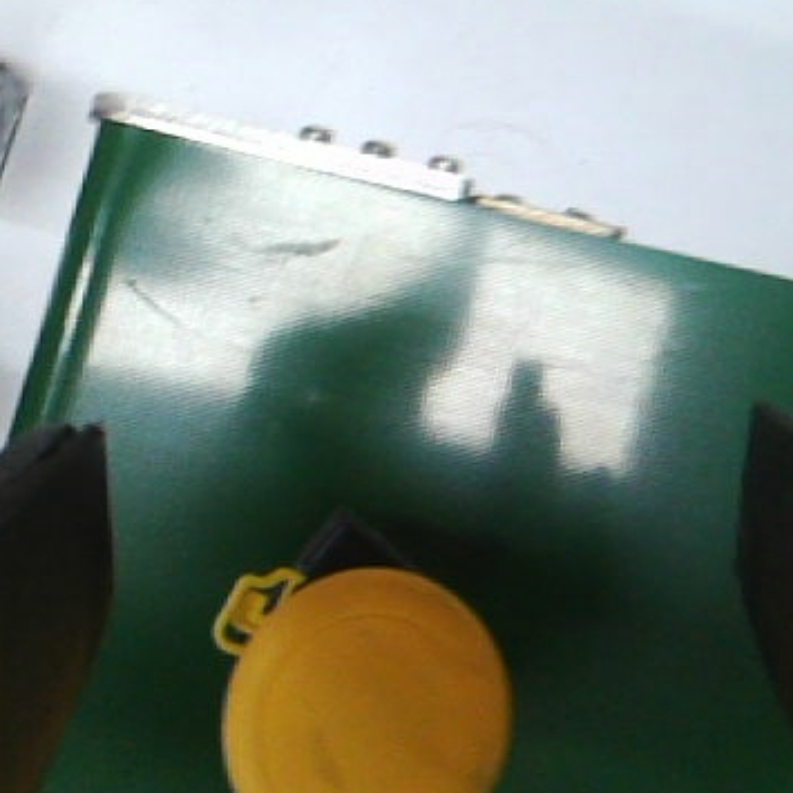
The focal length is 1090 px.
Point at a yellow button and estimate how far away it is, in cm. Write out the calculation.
Location: (369, 693)
Edge pixels: (228, 696), (510, 696)
Size in pixels = 510 - 228 = 282 px
Actual size ≈ 3.7 cm
Distance from the camera = focal length * actual size / size in pixels = 1090 * 3.7 / 282 = 14.3 cm
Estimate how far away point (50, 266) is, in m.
0.288
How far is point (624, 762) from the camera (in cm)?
21.4
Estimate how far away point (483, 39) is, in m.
0.300
